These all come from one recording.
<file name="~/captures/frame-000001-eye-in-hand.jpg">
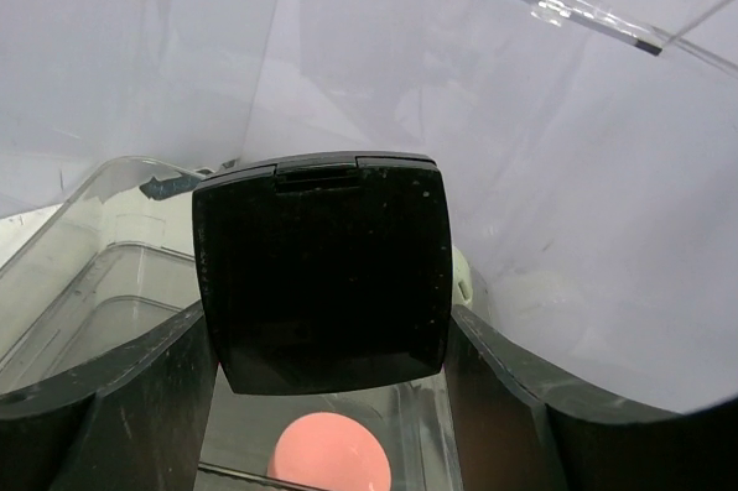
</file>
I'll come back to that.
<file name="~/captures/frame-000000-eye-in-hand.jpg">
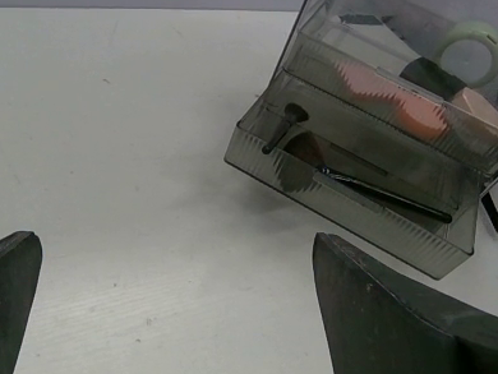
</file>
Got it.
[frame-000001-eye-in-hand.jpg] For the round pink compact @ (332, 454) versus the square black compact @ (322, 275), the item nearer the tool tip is the square black compact.
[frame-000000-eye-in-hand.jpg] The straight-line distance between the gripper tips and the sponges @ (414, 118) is 0.438 metres.
